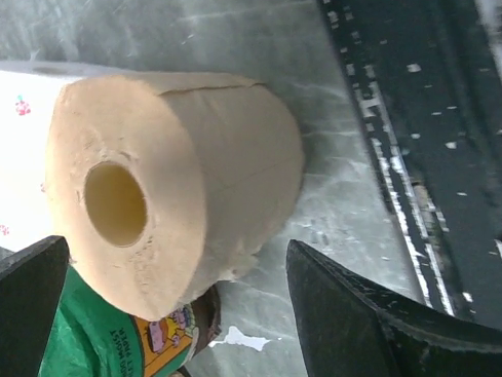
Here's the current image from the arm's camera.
How far must the jaws travel forward to reach the level of the plain tan roll? -> approximately 3.0 cm
